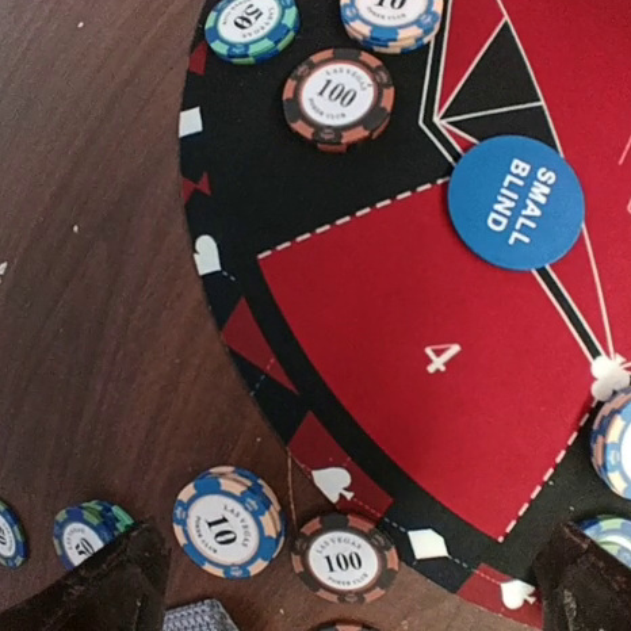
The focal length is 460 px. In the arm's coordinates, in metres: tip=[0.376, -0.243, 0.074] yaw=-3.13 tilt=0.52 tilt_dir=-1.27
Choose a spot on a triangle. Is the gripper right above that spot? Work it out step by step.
Triangle: at (500, 81)
Going straight down, the gripper lands at: (380, 483)
Gap right in the picture ≈ 0.048 m
Gap up in the picture ≈ 0.147 m
Picture right, in the arm's axes = (cos(yaw), sin(yaw)) = (cos(-3.13), sin(-3.13)) = (-1.000, -0.012)
Picture up, in the arm's axes = (-sin(yaw), cos(yaw)) = (0.012, -1.000)
Move = gap right × picture right + gap up × picture up = 0.048 × (-1.000, -0.012) + 0.147 × (0.012, -1.000) = (-0.046, -0.148) m
Target = tip + move = (0.376, -0.243) + (-0.046, -0.148) = (0.330, -0.391) m
Distance to move = √((-0.046)² + (-0.148)²) = 0.155 m
Lined up (within 0.02 m)? 0.155 ≥ 0.02, so no
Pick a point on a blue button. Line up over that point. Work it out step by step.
Blue button: at (515, 197)
Going straight down, the gripper lands at: (380, 483)
Gap right in the picture ≈ 0.047 m
Gap up in the picture ≈ 0.098 m
Picture right, in the arm's axes = (cos(yaw), sin(yaw)) = (cos(-3.13), sin(-3.13)) = (-1.000, -0.012)
Picture up, in the arm's axes = (-sin(yaw), cos(yaw)) = (0.012, -1.000)
Move = gap right × picture right + gap up × picture up = 0.047 × (-1.000, -0.012) + 0.098 × (0.012, -1.000) = (-0.046, -0.099) m
Target = tip + move = (0.376, -0.243) + (-0.046, -0.099) = (0.330, -0.342) m
Distance to move = √((-0.046)² + (-0.099)²) = 0.109 m
Already lined up (within 0.02 m)? 0.109 ≥ 0.02, so no
